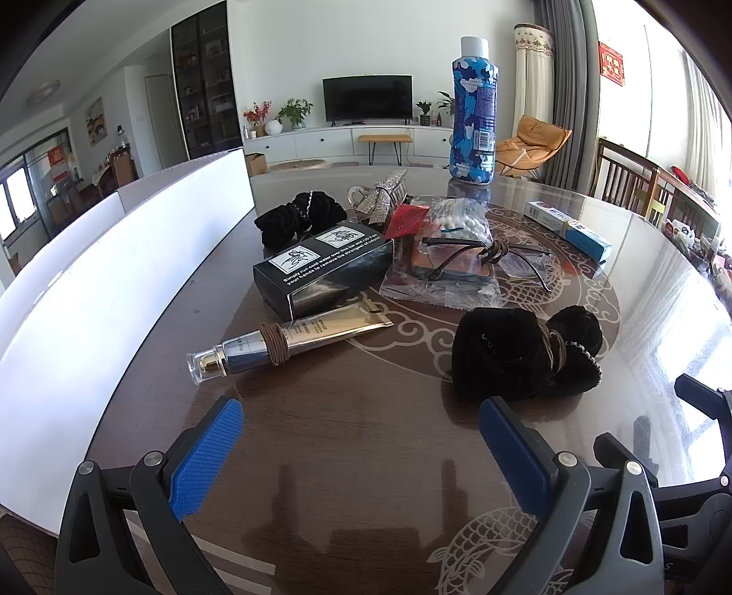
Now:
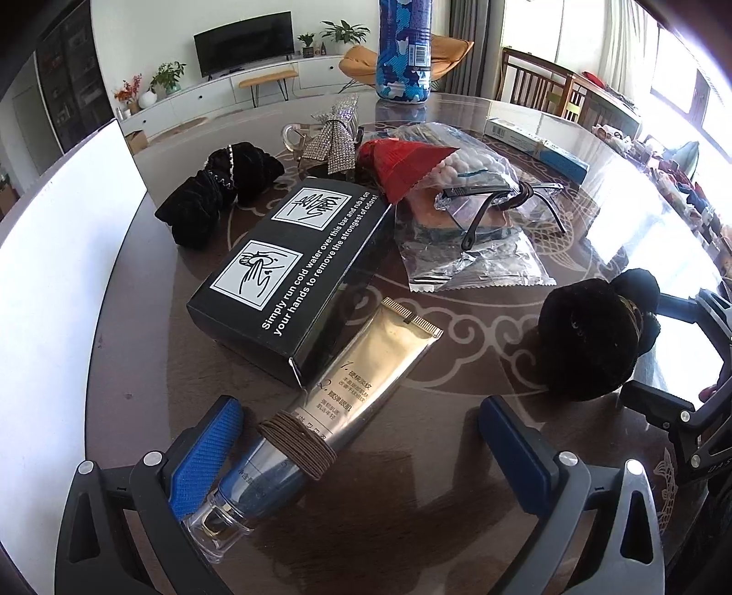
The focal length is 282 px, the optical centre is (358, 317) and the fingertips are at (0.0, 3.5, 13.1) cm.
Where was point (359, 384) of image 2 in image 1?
[322, 326]
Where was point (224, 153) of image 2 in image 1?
[306, 195]
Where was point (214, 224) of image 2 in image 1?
[289, 239]
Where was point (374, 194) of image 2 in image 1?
[380, 236]
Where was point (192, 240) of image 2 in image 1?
[272, 243]
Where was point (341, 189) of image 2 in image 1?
[362, 230]
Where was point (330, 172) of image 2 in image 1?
[370, 223]
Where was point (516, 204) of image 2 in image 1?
[493, 259]
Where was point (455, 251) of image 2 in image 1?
[424, 281]
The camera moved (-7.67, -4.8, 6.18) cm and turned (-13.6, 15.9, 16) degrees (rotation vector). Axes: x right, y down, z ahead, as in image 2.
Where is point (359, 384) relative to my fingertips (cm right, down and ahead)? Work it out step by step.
In image 1: (322, 326)
Lens distortion: small
With the camera's turn undone = (322, 326) rotated by (13.6, -15.9, -16) degrees = (231, 279)
Disparity in x = 231 - 359 = -128 px
Pixels from centre = 231 - 358 = -127 px
Depth = (focal length * move right - pixels from centre * move ahead) / disparity = (282 * (-7.67) - (-127) * 6.18) / (-128) = (-2162.94 - (-784.86)) / (-128) = -1378.08 / (-128) = 10.8 cm
Right of the camera = (x - centre x) * depth / focal length = (359 - 358) * 10.8 / 282 = 0.0 cm
Down from the camera = (y - centre y) * depth / focal length = (384 - 317) * 10.8 / 282 = 2.6 cm
Offset = (right, down, depth) - fingertips = (0.0, 2.6, 10.8) - (0.0, 3.5, 13.1) = (0.0, -0.9, -2.3) cm
Between the fingers? maybe
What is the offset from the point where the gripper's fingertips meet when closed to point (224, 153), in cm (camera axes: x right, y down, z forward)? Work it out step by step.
In image 1: (306, 195)
Lens distortion: too large to triangulate
Depth: about 15.4 cm
Right of the camera: about -9.2 cm
Down from the camera: about -11.3 cm
Offset = (right, down, depth) - fingertips = (-9.2, -11.3, 15.4) - (0.0, 3.5, 13.1) = (-9.2, -14.8, 2.3) cm
Between the fingers? no
